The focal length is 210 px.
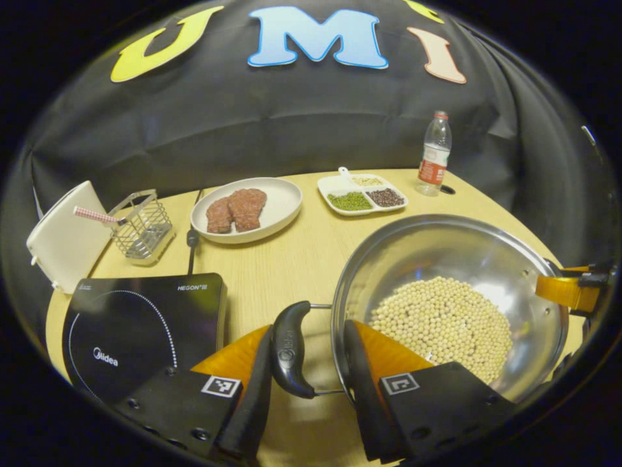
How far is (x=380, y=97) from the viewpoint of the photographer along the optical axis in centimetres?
42.1

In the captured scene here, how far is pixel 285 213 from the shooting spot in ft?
1.250

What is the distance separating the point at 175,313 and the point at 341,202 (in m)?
0.340

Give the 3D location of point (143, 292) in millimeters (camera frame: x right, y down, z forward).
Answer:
(-198, 79, 177)

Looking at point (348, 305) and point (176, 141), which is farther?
point (176, 141)

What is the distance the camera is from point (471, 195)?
1.465 feet

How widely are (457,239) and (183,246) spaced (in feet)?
1.442

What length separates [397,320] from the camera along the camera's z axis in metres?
0.191

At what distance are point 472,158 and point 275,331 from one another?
86.0cm

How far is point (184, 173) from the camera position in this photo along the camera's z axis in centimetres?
46.5

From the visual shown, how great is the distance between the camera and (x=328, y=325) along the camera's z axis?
211mm

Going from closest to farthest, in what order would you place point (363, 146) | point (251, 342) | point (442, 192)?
point (251, 342)
point (442, 192)
point (363, 146)

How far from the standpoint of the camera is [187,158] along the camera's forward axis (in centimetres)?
43.9

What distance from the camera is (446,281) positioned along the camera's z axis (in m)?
0.225

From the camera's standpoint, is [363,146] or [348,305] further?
[363,146]

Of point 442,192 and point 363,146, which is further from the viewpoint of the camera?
point 363,146

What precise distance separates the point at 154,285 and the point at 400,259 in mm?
294

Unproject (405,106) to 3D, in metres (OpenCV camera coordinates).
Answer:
(0.270, -0.413, 0.441)

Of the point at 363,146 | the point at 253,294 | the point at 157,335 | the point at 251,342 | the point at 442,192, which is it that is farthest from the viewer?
the point at 363,146

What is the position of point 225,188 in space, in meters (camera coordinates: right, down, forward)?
(-0.198, -0.120, 0.444)

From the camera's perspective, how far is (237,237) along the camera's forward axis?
0.994 feet

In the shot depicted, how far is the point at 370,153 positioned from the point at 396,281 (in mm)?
456

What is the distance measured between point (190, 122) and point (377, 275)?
1.773ft
